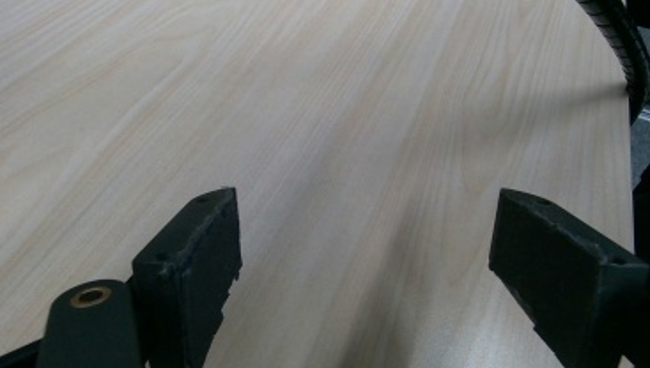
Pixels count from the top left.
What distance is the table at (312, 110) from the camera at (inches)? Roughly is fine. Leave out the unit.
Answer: 8
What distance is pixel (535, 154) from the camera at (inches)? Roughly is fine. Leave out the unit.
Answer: 7
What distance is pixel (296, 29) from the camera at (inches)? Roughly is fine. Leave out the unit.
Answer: 9
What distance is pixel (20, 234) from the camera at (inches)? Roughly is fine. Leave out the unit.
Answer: 6
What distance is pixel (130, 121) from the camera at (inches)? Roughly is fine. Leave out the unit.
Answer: 7
